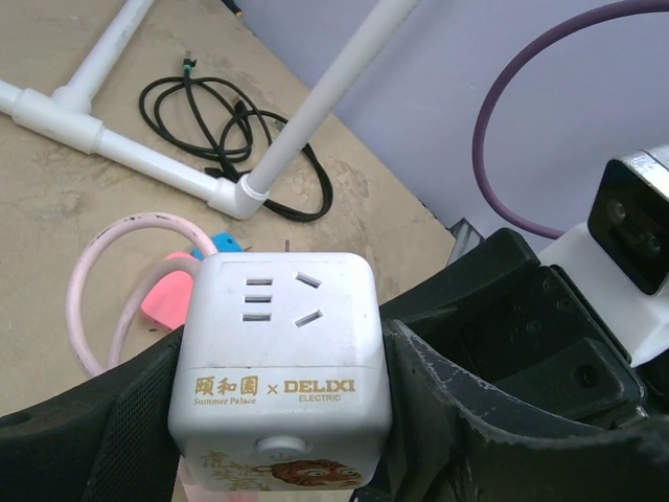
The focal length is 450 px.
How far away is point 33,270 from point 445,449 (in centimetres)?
35.8

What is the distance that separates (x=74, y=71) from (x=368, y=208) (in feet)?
1.315

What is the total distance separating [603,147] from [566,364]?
2.052ft

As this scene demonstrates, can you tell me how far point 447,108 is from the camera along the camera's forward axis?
726mm

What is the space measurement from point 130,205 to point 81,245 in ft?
0.217

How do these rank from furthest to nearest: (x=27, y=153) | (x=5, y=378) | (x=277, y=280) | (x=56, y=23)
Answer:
(x=56, y=23) → (x=27, y=153) → (x=5, y=378) → (x=277, y=280)

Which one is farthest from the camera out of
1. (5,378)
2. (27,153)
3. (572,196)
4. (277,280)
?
(572,196)

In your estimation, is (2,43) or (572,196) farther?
(572,196)

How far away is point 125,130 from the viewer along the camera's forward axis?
0.462 m

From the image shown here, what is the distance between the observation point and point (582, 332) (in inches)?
6.68

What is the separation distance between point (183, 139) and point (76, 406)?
473 mm

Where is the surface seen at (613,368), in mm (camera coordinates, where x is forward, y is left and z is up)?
(152, -93, -39)

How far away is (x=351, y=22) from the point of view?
720 mm

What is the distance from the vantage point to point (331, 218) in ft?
1.948

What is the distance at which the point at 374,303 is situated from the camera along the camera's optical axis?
0.427ft

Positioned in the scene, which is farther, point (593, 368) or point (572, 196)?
point (572, 196)

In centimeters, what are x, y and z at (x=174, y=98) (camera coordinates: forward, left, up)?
(53.2, 19.3, 18.3)

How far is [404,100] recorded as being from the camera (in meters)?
0.749

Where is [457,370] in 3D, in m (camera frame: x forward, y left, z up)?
(0.099, -0.027, -0.026)

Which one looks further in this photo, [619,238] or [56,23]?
[56,23]

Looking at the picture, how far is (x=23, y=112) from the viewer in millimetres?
374

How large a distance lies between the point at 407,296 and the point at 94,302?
0.269 meters

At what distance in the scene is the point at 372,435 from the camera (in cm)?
11.1
